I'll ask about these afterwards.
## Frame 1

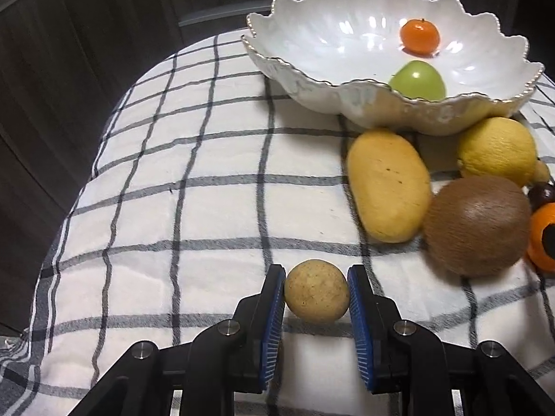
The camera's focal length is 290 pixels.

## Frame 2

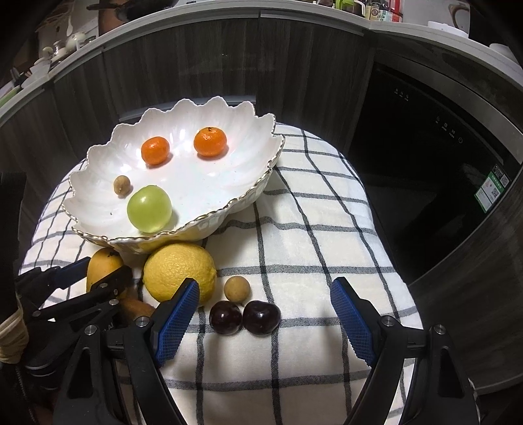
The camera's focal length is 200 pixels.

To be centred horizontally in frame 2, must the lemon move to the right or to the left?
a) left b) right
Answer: b
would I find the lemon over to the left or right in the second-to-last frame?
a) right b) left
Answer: a
